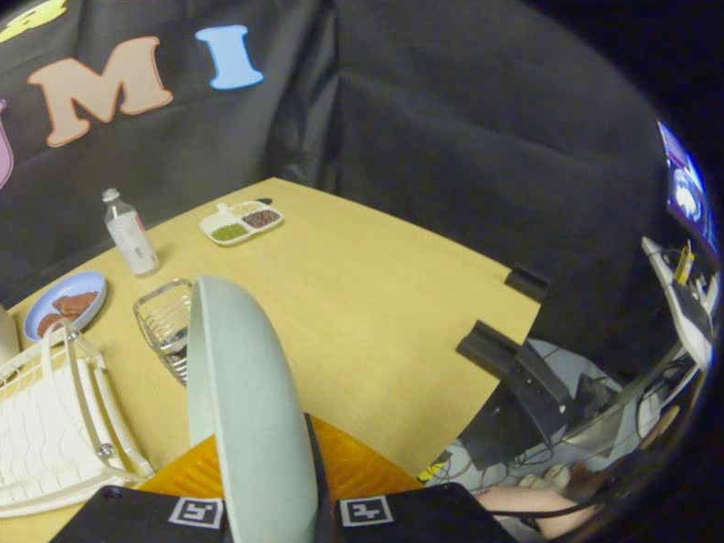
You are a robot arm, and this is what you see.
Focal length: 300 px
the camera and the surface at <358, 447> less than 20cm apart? yes
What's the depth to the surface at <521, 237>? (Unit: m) roughly 0.884m
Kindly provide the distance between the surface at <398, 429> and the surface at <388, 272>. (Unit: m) roughly 0.283m
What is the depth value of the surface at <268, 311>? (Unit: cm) roughly 40.5cm
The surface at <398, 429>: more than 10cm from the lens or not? yes
